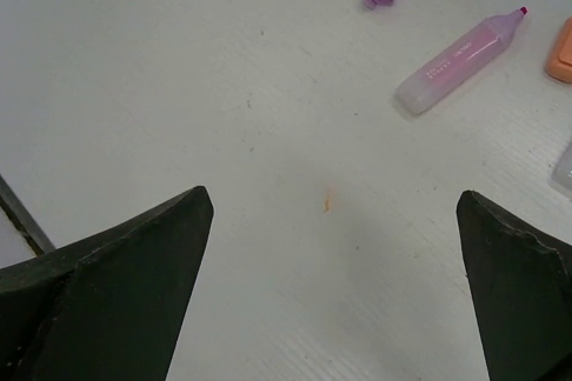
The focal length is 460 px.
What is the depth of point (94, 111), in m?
0.332
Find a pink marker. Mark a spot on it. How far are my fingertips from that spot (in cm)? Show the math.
Where the fingertips would meet: at (332, 201), depth ≈ 14.9 cm
Pink marker: at (491, 37), depth ≈ 29.3 cm
Ahead = object depth - fingertip depth = 29.3 - 14.9 = 14.4 cm
Right of the fingertips ≈ 9.5 cm
Down from the fingertips ≈ -8.9 cm
Straight-line distance = √(ahead² + right² + down²) = √(14.4² + 9.5² + (-8.9)²) = 19.4 cm
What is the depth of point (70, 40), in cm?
35.8
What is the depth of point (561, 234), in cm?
25.9
